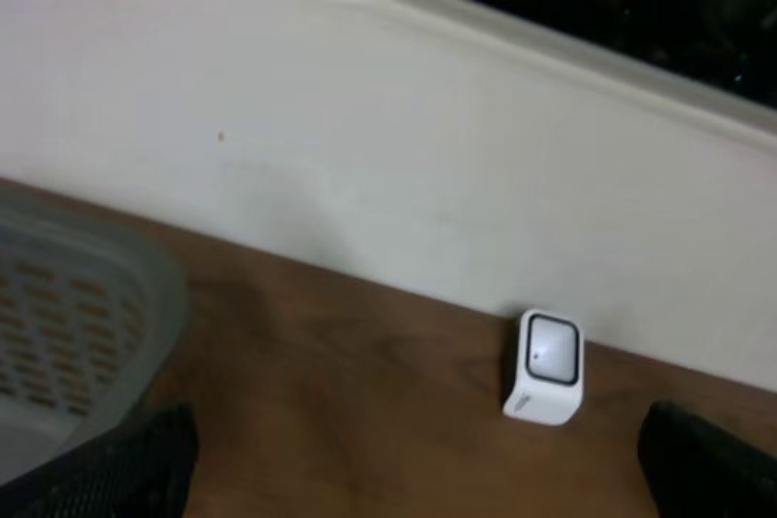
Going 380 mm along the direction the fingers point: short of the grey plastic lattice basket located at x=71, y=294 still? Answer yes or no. no
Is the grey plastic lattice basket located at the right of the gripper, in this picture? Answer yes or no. no
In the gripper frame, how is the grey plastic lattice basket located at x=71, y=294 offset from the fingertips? 233 mm left, 87 mm down, 200 mm forward
